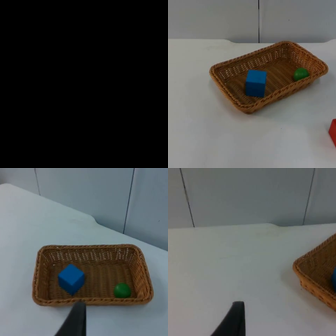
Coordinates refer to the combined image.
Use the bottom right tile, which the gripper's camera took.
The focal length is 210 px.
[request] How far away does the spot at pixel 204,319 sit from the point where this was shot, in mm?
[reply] 492 millimeters
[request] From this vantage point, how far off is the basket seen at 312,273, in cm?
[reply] 58.9 centimeters
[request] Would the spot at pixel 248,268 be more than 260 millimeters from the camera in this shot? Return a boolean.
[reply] true
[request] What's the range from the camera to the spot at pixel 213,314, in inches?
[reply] 19.8 inches
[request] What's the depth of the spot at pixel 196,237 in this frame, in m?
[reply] 0.716 meters
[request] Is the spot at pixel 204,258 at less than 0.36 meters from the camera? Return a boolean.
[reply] false
